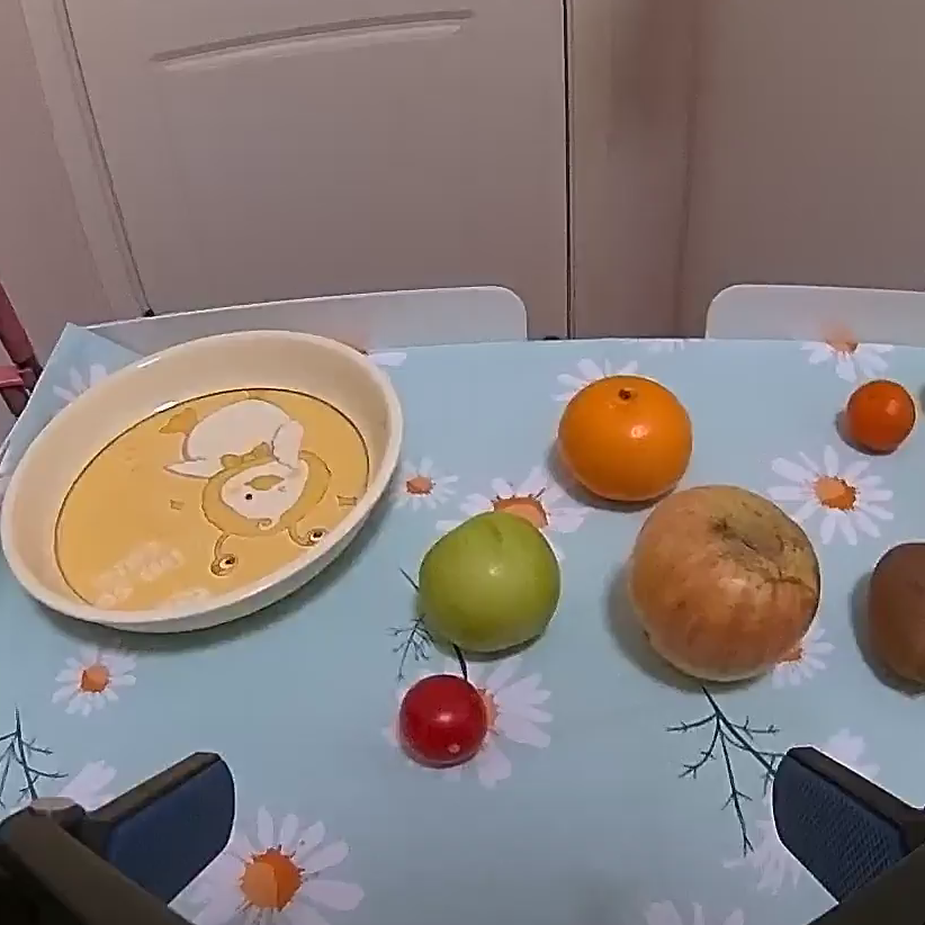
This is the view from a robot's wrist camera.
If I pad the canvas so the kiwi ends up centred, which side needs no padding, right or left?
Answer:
left
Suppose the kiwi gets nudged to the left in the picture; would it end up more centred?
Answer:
yes
